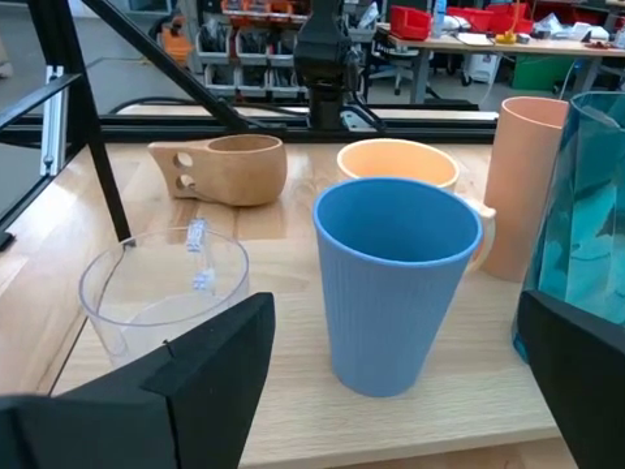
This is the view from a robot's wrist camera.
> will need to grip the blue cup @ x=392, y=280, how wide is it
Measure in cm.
Around 6.8 cm, I'd say.
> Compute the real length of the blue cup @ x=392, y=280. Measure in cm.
About 11.7 cm, I think.
